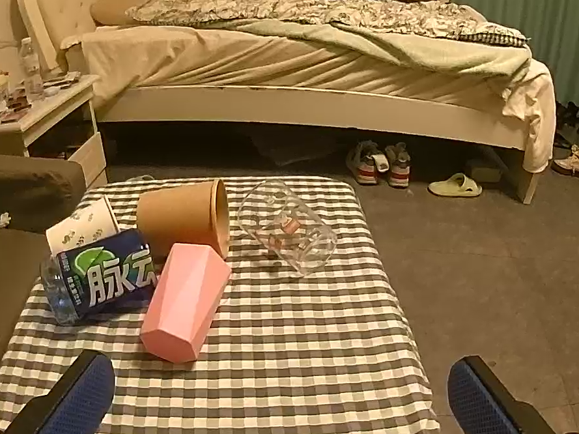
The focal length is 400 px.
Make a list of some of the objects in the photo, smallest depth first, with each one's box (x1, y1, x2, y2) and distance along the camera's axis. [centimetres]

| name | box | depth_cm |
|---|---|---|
| pink plastic cup | [141, 243, 231, 364] | 34.6 |
| blue labeled plastic bottle | [41, 229, 156, 325] | 35.2 |
| white paper cup | [46, 198, 120, 253] | 39.6 |
| brown paper bucket | [136, 179, 230, 258] | 39.8 |
| clear plastic container | [238, 180, 337, 276] | 45.2 |
| clear plastic container | [20, 37, 44, 103] | 101.8 |
| sneaker | [385, 141, 410, 189] | 156.0 |
| green slipper | [429, 173, 482, 197] | 157.6 |
| sneaker | [346, 141, 389, 185] | 158.1 |

